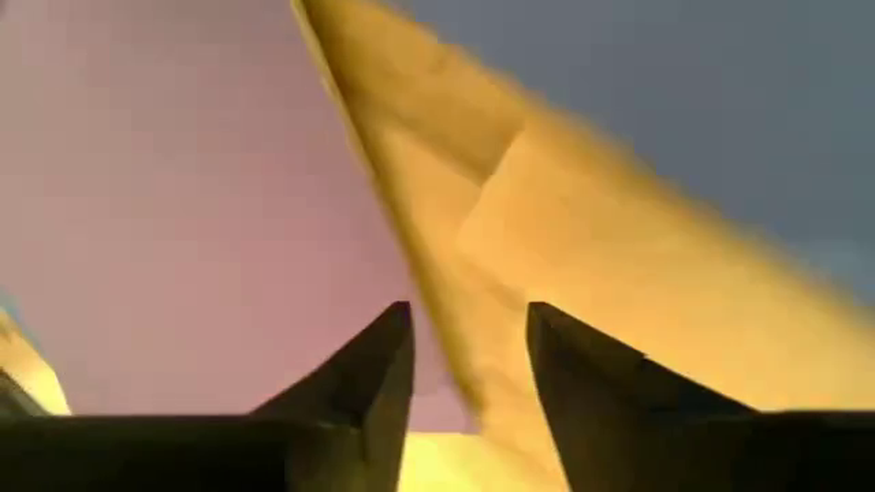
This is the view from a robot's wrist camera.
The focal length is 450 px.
[request] How far does the TCP still need to travel forward to reach the level of the sheets at <469, 321>? Answer in centimetres. A rough figure will do. Number only.
[reply] 4
